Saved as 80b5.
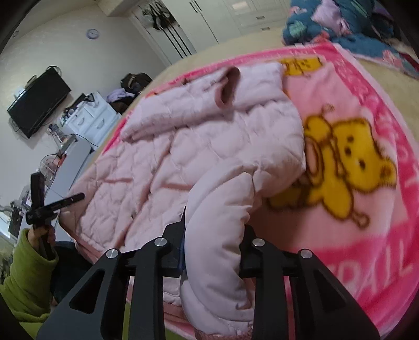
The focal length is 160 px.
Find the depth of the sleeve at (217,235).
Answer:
~0.073 m
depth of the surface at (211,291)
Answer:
~0.061 m
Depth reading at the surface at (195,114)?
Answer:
~0.317 m
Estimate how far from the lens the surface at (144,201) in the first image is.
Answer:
~0.270 m
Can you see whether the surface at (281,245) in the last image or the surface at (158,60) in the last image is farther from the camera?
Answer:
the surface at (158,60) in the last image
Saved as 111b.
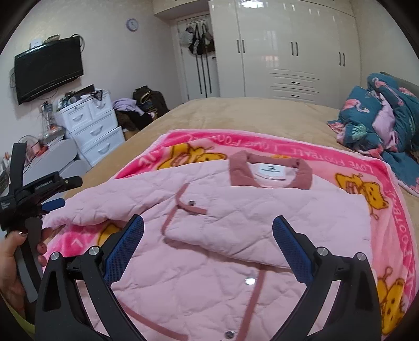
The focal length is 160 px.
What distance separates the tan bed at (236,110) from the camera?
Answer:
~1.073 m
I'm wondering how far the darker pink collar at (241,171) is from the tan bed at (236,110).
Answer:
~0.805 m
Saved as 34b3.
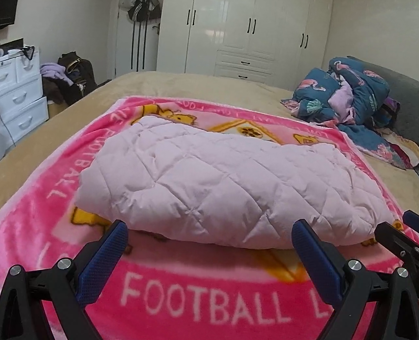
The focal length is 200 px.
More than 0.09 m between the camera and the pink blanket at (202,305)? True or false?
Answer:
true
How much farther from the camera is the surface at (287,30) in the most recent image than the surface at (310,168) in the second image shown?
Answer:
1.755 m
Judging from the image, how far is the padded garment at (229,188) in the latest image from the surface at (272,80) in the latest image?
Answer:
~2.825 m
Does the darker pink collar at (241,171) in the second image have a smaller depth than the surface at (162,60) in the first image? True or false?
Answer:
true
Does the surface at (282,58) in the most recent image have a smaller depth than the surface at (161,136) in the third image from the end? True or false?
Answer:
false
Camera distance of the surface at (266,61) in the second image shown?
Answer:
~1.826 m
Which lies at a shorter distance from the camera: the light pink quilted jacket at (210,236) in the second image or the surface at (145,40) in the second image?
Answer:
the light pink quilted jacket at (210,236) in the second image
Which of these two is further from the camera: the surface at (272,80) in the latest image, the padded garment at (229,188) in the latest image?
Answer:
the surface at (272,80) in the latest image
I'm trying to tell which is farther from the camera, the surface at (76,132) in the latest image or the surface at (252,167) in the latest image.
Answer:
the surface at (76,132) in the latest image
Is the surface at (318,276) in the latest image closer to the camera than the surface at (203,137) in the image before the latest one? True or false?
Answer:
true
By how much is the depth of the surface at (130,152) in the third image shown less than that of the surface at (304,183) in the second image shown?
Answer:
0.047 m
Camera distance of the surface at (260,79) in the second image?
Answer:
~2.034 m
